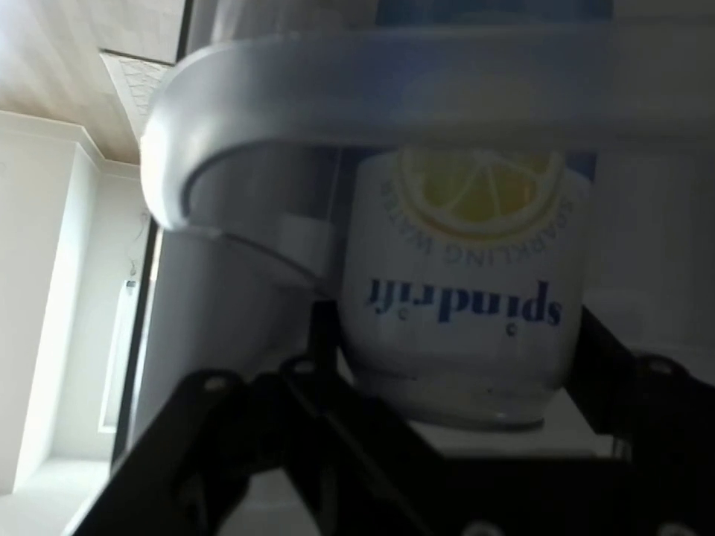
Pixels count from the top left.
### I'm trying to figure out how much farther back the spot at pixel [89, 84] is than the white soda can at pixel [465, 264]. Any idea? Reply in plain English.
The distance from the camera to the spot at pixel [89, 84] exceeds that to the white soda can at pixel [465, 264] by 334.2 centimetres.

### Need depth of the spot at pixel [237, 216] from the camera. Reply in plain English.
The range from the camera to the spot at pixel [237, 216] is 11.5 centimetres.

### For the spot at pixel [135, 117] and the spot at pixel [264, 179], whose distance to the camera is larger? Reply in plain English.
From the camera's viewpoint, the farther of the spot at pixel [135, 117] and the spot at pixel [264, 179] is the spot at pixel [135, 117].

